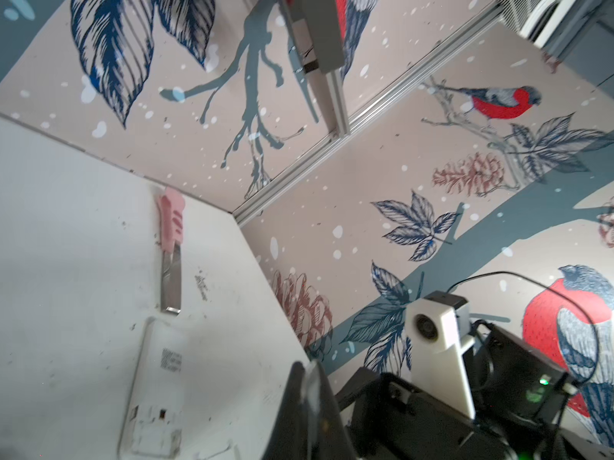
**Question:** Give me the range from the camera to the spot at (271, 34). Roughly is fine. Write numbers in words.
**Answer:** Forty-five centimetres.

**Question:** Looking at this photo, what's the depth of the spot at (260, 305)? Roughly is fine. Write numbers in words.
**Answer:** Fifty-nine centimetres.

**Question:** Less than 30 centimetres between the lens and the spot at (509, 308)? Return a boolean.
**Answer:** False

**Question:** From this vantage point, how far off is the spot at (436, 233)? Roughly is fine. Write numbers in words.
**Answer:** Sixty-eight centimetres.

